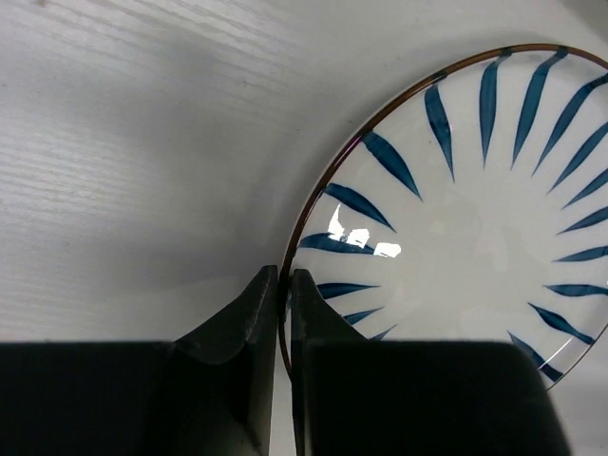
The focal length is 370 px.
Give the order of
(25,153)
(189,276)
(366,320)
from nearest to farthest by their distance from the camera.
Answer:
(25,153) → (189,276) → (366,320)

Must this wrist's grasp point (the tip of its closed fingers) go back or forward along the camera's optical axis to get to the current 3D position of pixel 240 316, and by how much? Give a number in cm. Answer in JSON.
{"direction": "back", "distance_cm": 5.6}

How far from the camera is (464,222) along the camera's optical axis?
168mm

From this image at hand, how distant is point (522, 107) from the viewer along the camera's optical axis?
0.156 m

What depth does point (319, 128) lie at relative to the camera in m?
0.137

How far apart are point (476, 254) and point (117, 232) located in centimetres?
15.7

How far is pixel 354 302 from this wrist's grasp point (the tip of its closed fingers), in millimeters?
37

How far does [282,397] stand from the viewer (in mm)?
181

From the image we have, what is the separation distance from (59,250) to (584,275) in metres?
0.256

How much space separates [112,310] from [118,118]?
0.233ft

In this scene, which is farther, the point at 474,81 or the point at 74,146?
the point at 474,81

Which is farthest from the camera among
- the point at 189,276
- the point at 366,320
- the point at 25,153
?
the point at 366,320

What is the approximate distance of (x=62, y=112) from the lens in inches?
4.40

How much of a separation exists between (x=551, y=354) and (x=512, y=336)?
0.040 meters

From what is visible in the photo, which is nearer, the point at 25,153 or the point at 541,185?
the point at 25,153

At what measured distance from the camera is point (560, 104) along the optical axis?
0.526 feet

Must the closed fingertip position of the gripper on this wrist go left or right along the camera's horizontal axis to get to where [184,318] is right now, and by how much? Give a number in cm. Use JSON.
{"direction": "left", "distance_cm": 4.1}

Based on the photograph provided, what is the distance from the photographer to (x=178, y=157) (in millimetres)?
127

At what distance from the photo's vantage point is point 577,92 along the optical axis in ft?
0.528

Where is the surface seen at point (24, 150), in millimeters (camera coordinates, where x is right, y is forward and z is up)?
(-85, 113, 26)

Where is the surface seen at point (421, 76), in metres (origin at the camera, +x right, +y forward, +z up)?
(0.046, 0.141, 0.060)

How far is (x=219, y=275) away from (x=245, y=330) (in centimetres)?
6.6

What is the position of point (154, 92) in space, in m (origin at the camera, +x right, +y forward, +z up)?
(-0.046, 0.117, 0.045)

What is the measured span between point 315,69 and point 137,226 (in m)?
0.084

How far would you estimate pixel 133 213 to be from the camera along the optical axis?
0.424 feet

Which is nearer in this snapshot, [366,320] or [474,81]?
[474,81]

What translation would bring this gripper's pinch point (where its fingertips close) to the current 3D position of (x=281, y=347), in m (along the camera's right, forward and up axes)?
(-0.003, 0.015, -0.033)
